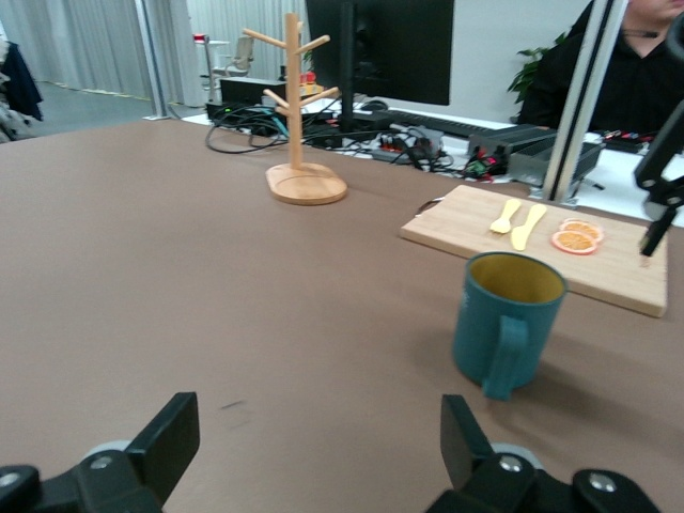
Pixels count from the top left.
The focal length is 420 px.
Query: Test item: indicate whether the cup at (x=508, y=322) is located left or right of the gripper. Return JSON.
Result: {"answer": "right"}
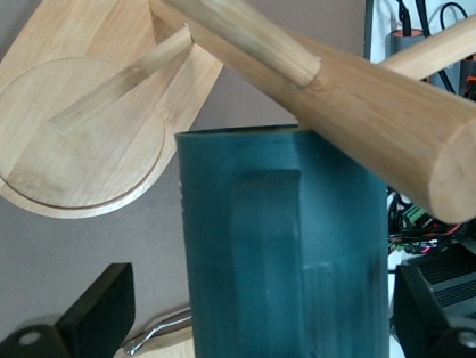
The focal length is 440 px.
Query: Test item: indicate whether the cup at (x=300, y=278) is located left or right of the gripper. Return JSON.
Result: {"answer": "right"}
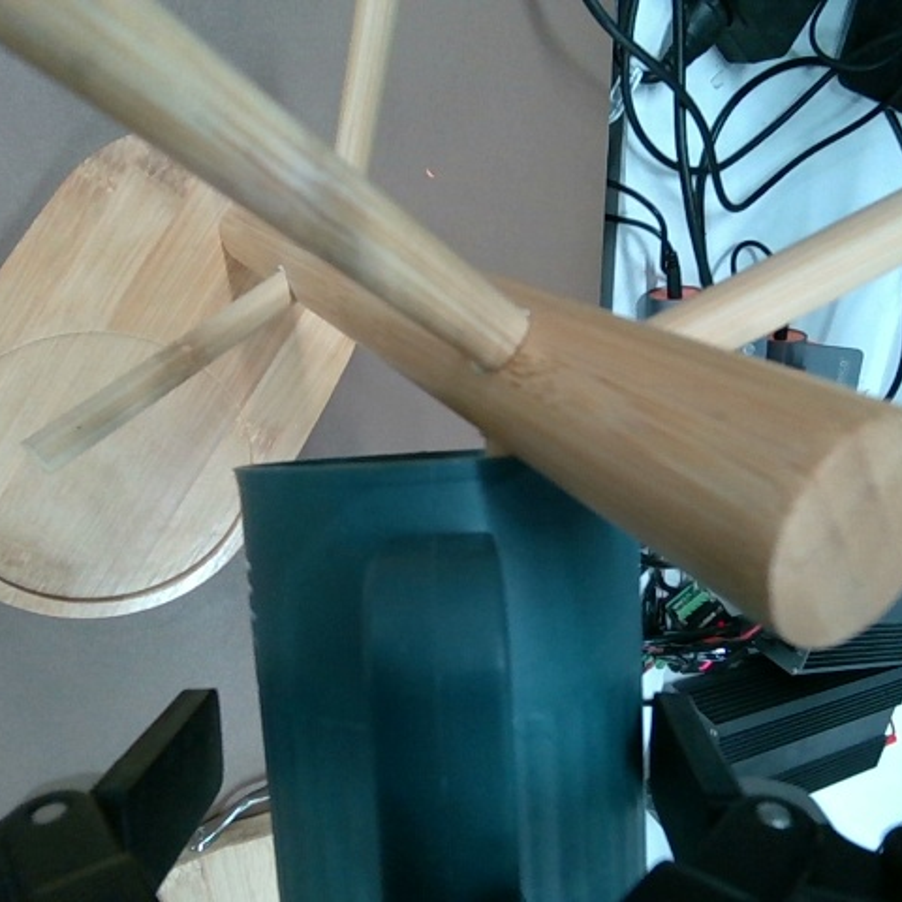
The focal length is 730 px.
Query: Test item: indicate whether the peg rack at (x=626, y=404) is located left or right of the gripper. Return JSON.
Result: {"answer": "right"}
